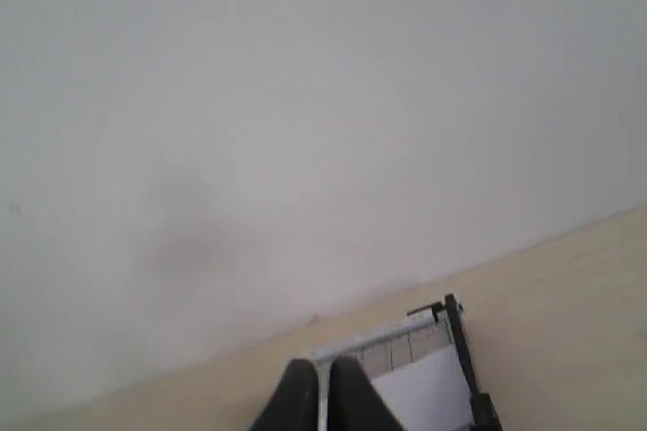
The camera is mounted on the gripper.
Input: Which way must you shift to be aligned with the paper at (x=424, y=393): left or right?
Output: Right.
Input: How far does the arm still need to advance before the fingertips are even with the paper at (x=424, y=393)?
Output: 30.7 cm.
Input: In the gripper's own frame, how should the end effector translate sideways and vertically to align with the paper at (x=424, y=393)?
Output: Right by 8.9 cm and down by 21.3 cm.
